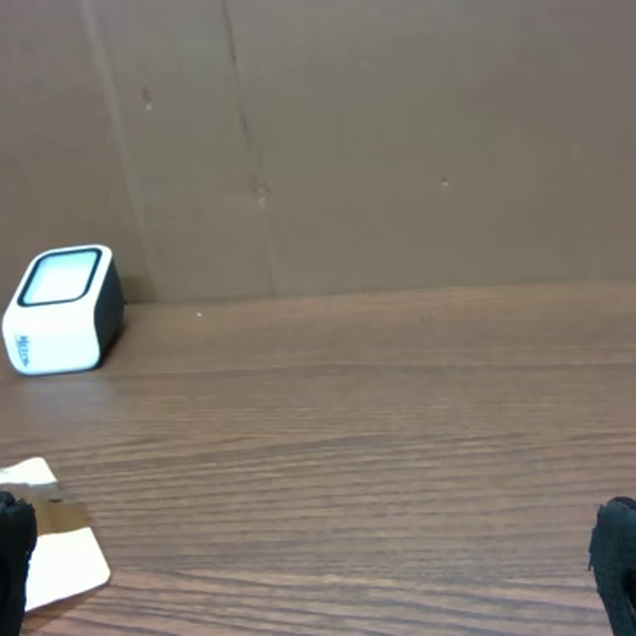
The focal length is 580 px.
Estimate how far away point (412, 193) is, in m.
0.584
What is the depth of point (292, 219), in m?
0.616
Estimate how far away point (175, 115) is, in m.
0.586
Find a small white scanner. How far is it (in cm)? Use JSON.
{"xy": [64, 318], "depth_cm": 52.6}
